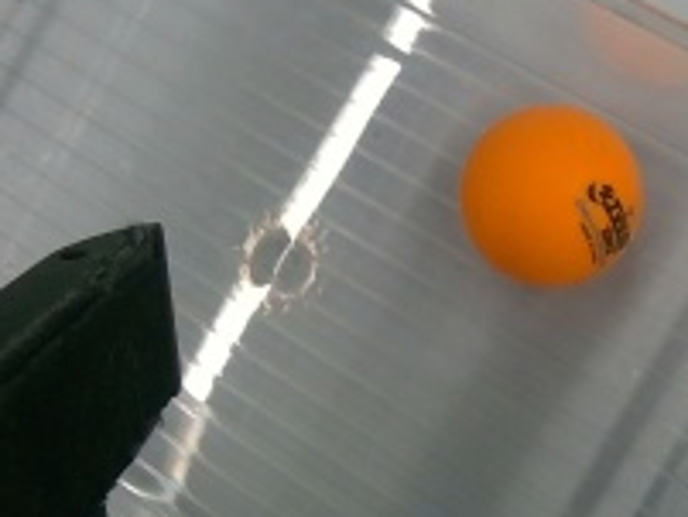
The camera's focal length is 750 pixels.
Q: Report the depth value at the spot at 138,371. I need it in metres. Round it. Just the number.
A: 0.08
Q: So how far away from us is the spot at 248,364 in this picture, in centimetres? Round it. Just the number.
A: 22
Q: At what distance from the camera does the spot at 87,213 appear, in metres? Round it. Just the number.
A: 0.24
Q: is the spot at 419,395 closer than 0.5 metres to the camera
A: yes
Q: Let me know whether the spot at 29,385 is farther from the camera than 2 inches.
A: yes
